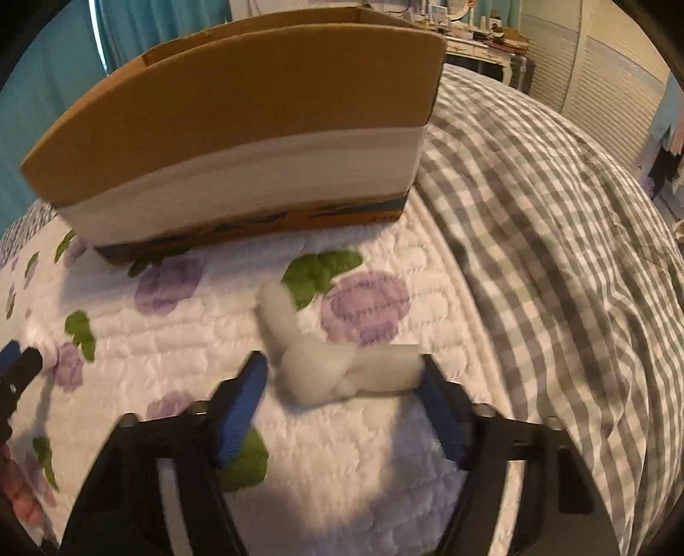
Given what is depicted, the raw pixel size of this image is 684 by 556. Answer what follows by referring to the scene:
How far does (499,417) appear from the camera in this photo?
6.7 centimetres

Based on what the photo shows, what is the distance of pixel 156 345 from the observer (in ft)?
0.390

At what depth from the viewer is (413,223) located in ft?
0.504

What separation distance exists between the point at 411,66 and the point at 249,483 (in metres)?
0.179

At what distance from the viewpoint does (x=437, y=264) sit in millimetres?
140

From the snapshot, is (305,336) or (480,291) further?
(480,291)

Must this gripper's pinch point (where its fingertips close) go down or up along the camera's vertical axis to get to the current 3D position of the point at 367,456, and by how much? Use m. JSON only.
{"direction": "down", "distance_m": 0.036}

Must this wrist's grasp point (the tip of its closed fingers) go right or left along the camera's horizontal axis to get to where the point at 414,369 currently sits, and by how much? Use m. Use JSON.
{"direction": "right", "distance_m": 0.029}

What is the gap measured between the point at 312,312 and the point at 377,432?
0.216 feet

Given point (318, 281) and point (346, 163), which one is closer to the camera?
point (346, 163)

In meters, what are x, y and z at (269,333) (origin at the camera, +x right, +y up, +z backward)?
(-0.035, -0.023, -0.126)

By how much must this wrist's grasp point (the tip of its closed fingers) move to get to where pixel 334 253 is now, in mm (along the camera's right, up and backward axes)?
(-5, 56, -18)

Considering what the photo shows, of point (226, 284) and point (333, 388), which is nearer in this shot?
point (333, 388)

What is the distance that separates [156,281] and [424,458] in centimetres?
17.5

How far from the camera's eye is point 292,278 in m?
0.140

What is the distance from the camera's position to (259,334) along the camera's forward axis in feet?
0.412

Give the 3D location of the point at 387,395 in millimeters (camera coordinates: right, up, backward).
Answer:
(21, -48, -109)

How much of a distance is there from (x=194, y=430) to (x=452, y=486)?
0.344ft

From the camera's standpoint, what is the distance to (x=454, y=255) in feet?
0.468

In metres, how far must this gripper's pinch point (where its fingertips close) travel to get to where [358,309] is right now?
0.027

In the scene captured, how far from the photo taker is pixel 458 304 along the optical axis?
5.06 inches

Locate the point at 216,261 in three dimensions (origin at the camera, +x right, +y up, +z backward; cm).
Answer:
(-7.3, 1.5, -14.3)

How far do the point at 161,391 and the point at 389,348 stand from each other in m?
0.119

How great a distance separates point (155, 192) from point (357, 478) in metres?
0.156

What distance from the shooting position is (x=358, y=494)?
0.085 metres
